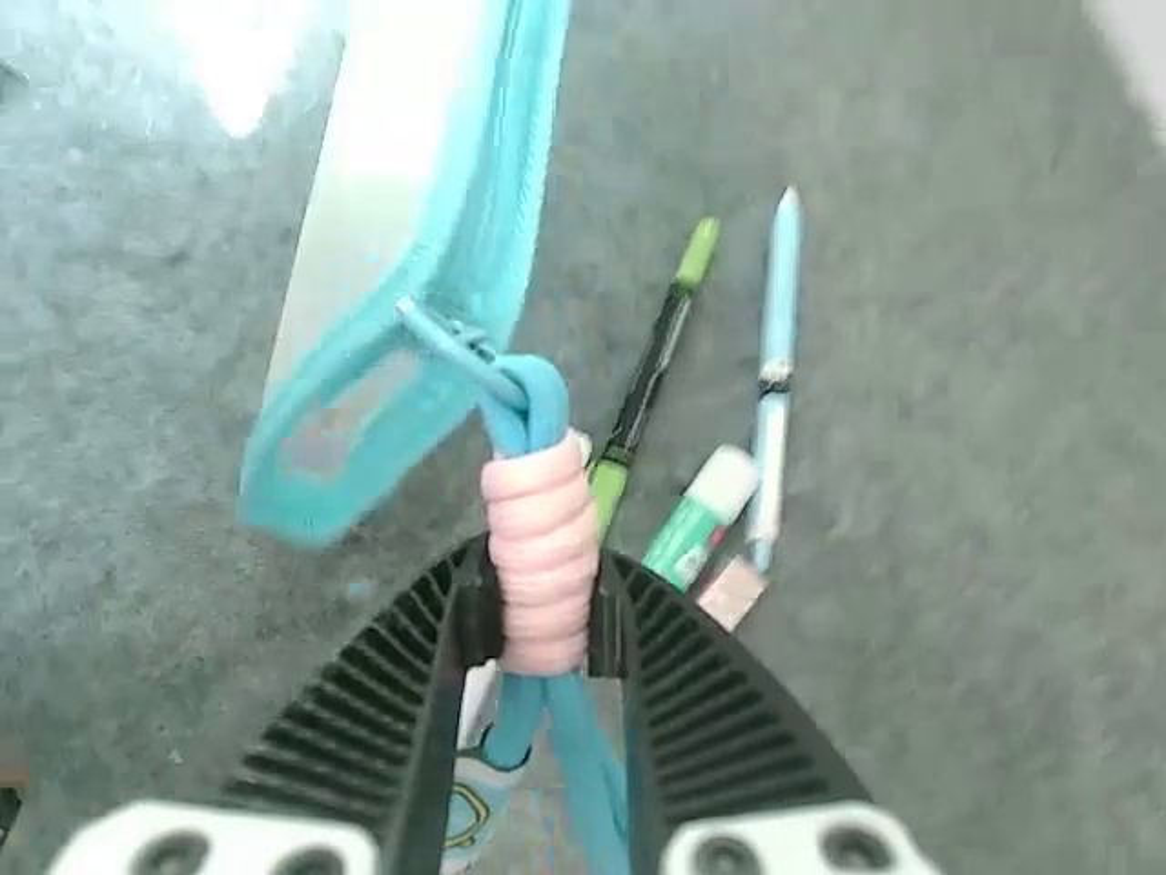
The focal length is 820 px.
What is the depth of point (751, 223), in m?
0.324
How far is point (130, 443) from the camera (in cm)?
27.7
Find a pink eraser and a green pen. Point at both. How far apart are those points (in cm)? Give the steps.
Pink eraser: at (729, 591), depth: about 29.0 cm
Green pen: at (654, 374), depth: about 30.4 cm
Offset across the image: about 8.2 cm
Depth offset = 30.4 - 29.0 = 1.4 cm
Distance = sqrt(offset across the image^2 + depth offset^2) = sqrt(8.2^2 + 1.4^2) = 8.3 cm
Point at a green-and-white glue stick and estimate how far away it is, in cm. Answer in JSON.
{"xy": [693, 520], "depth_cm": 29.0}
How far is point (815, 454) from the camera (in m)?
0.314
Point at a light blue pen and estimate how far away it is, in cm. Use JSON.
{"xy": [778, 365], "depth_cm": 31.1}
